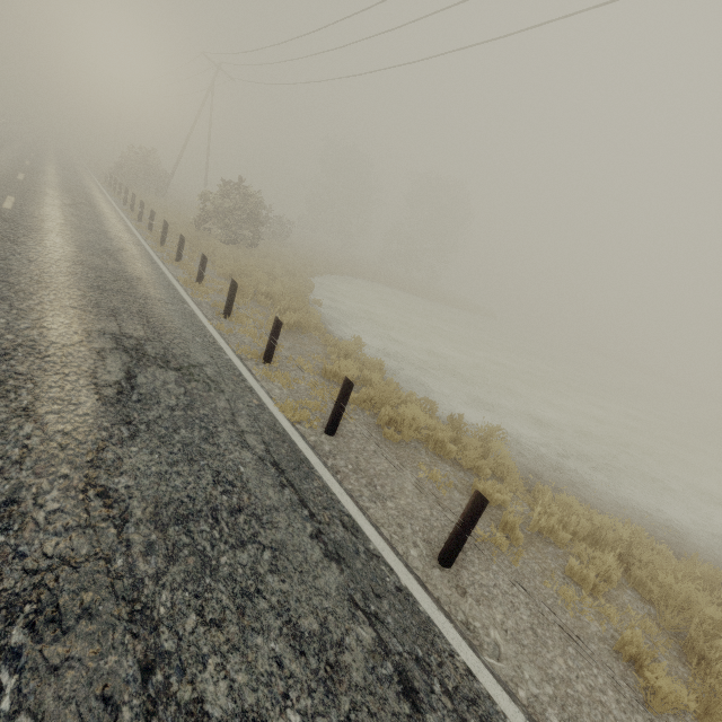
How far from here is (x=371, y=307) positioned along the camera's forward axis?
2156 centimetres

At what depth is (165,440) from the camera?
13.5ft

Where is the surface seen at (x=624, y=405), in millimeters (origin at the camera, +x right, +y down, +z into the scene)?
(16293, 2756, 22328)

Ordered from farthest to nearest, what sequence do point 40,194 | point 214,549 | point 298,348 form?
point 40,194 → point 298,348 → point 214,549

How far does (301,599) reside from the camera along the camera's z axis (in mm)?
3000

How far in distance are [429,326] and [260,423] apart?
18.9 m

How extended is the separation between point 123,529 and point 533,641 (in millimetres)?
4065

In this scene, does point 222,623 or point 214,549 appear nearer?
point 222,623

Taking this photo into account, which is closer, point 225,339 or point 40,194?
point 225,339

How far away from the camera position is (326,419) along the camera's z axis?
6.42 meters

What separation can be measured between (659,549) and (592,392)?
19.0 m

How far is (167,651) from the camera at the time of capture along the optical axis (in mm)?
2324

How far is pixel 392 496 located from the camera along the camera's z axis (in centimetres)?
504

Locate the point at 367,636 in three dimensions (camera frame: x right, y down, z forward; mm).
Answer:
(50, 2234, 2924)

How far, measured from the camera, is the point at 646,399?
28969 mm

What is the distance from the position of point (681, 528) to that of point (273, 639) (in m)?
9.77

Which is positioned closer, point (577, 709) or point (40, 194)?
point (577, 709)

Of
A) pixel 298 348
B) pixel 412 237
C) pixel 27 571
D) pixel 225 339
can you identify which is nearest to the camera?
pixel 27 571

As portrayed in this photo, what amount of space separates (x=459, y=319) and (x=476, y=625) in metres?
30.4

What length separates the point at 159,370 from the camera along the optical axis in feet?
17.9

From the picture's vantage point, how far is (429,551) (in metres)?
4.33
